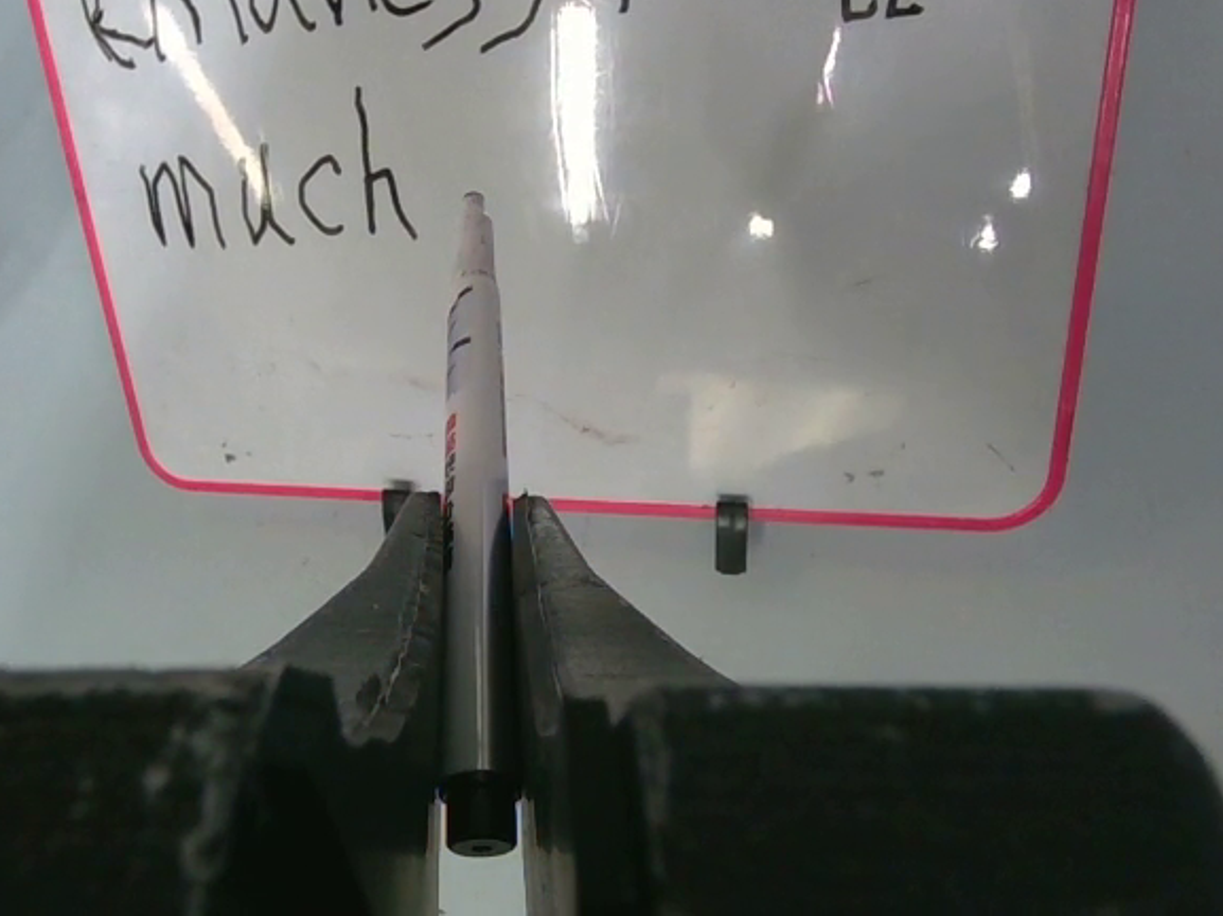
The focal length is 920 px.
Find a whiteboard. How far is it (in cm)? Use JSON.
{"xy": [764, 98], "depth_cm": 32.8}
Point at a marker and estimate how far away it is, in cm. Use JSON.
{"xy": [477, 787], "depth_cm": 9.6}
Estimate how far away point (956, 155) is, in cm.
31.8
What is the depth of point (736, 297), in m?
0.359
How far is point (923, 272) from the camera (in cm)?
33.7
